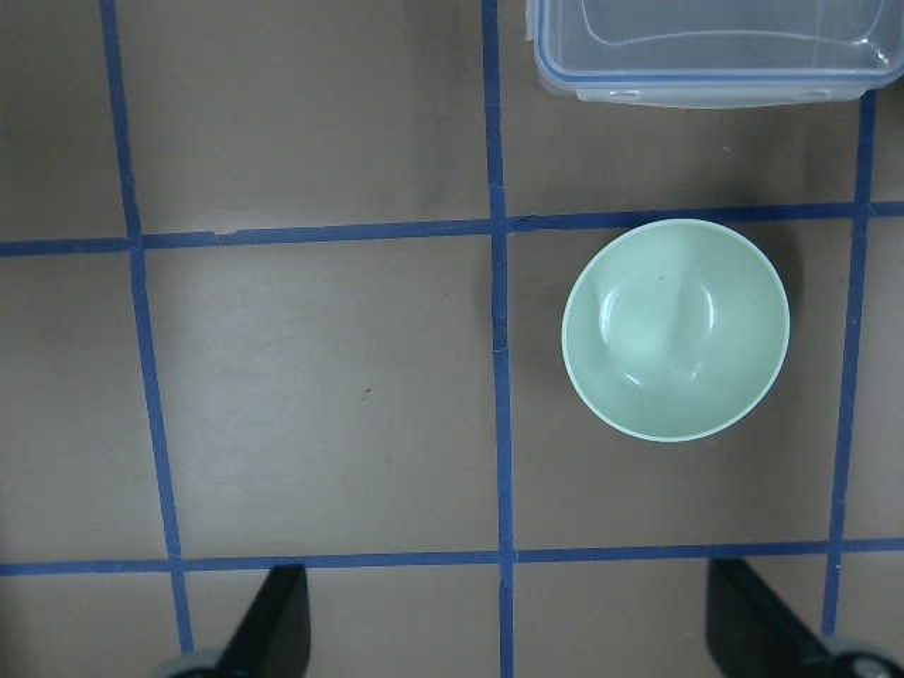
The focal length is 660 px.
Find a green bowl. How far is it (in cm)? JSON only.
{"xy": [675, 324], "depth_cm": 44.1}
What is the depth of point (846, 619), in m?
0.481
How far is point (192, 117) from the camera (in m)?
0.429
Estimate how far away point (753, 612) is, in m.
0.122
